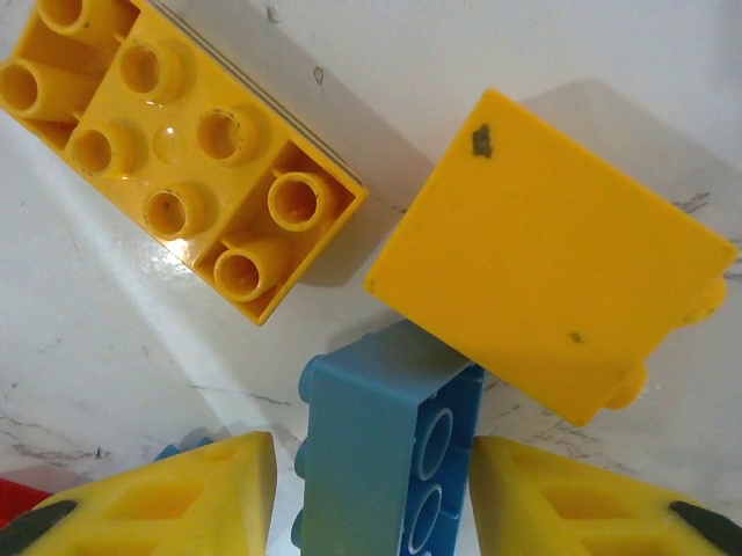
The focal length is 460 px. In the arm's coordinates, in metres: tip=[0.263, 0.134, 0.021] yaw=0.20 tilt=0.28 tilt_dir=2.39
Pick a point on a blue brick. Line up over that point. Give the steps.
Blue brick: pixel (371, 465)
Spot straight below the gripper: (373, 457)
Error right in the image ≈ 0.004 m
Error up in the image ≈ 0.013 m
Image right, in the arm's axes = (cos(yaw), sin(yaw)) = (cos(0.20), sin(0.20)) = (0.980, 0.199)
Image up, in the arm's axes = (-sin(yaw), cos(yaw)) = (-0.199, 0.980)
Move = error right × image right + error up × image up = 0.004 × (0.980, 0.199) + 0.013 × (-0.199, 0.980) = (0.001, 0.014) m
Target = tip + move = (0.263, 0.134) + (0.001, 0.014) = (0.264, 0.148) m
Distance to move = √(0.001² + 0.014²) = 0.014 m
Lined up before the move (within 0.02 m)? 0.014 < 0.02, so yes
